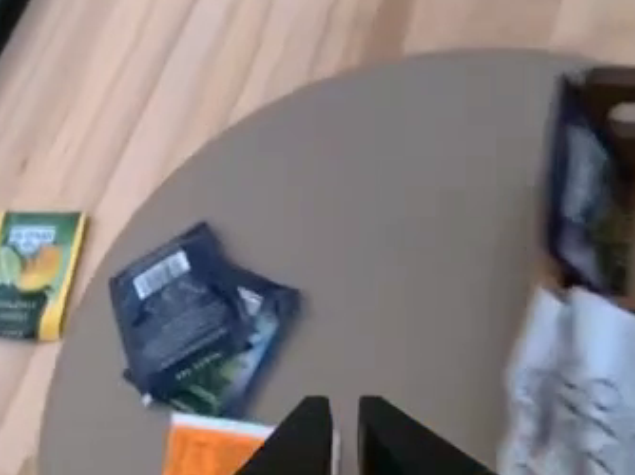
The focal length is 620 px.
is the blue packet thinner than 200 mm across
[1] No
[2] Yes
[2] Yes

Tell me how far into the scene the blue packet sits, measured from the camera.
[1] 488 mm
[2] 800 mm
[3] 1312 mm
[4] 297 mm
[4] 297 mm

